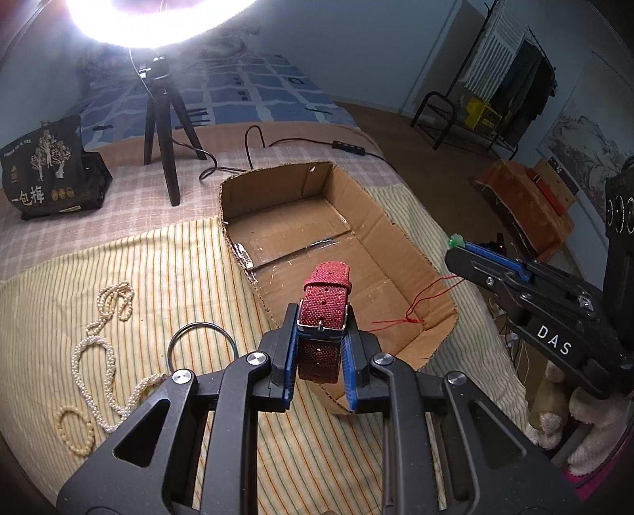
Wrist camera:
The point at (323, 264) sits 11.4 centimetres from the camera.
Between the point at (191, 105) and the point at (258, 58), the nearer to the camera turns out to be the point at (191, 105).
The distance between the lens and the point at (248, 195) is 28.0 centimetres.
The point at (297, 332) lies at roughly 9.6 centimetres from the camera.
The point at (195, 309) appears at a camera distance of 22.0 centimetres.
The distance from the camera to the point at (390, 146) is 132.2 centimetres.
The Euclidean distance from the point at (195, 309) to the point at (191, 105) measures 55.4 centimetres.
